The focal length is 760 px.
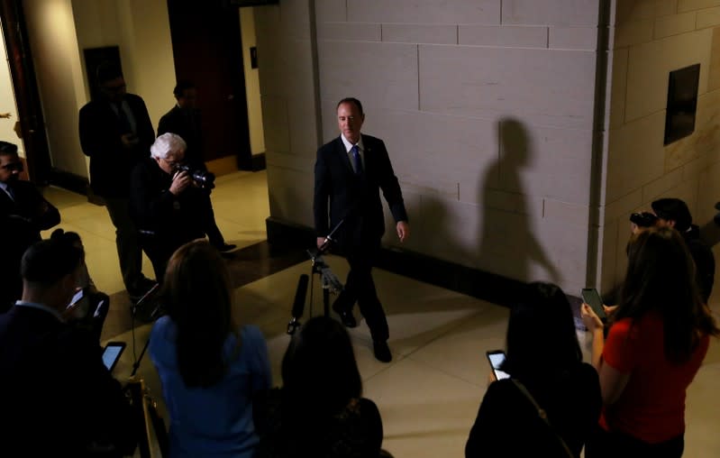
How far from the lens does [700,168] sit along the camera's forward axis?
18.6 feet

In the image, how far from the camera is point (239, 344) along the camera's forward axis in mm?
2252

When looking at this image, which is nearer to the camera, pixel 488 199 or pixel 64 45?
pixel 488 199

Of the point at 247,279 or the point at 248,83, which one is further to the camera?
the point at 248,83

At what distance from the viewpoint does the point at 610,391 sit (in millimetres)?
2326

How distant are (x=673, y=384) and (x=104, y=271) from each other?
5055 millimetres

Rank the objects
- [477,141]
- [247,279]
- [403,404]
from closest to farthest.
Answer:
[403,404]
[477,141]
[247,279]

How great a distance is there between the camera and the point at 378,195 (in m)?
4.72

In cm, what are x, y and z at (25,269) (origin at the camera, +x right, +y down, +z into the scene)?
(-110, 13, 249)

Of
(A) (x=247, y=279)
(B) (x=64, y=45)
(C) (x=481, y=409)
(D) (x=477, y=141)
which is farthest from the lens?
(B) (x=64, y=45)

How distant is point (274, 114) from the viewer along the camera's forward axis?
640 centimetres

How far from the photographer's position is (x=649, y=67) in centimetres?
473

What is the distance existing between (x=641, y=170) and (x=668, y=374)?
2.89 m

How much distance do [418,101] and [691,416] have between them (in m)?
2.69

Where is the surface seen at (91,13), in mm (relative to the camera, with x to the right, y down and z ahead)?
(-2706, -2175, 7637)

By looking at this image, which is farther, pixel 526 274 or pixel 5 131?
pixel 5 131

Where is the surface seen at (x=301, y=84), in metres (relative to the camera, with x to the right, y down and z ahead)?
(-0.47, -1.16, 6.07)

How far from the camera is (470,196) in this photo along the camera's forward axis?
5.27m

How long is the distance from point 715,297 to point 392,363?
8.13ft

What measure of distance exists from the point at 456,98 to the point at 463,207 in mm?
763

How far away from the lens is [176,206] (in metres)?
4.54

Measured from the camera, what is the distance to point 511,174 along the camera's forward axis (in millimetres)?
4996

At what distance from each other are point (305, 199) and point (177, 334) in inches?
167
